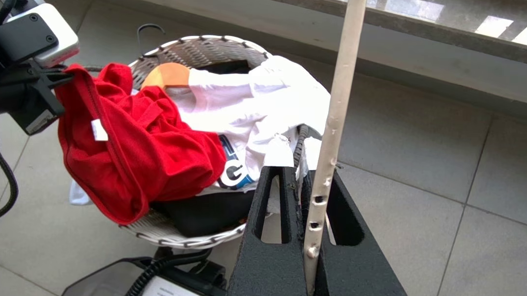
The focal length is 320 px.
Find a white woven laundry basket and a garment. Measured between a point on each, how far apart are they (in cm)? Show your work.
White woven laundry basket: at (195, 51), depth ≈ 56.2 cm
Garment: at (160, 161), depth ≈ 41.9 cm
Gap in the image plane ≈ 19.2 cm
Depth gap = 56.2 - 41.9 = 14.3 cm
Total distance = sqrt(gap in the image plane^2 + depth gap^2) = sqrt(19.2^2 + 14.3^2) = 23.9 cm
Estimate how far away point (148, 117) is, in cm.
44.9
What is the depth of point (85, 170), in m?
0.424
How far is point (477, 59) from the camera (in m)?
0.590
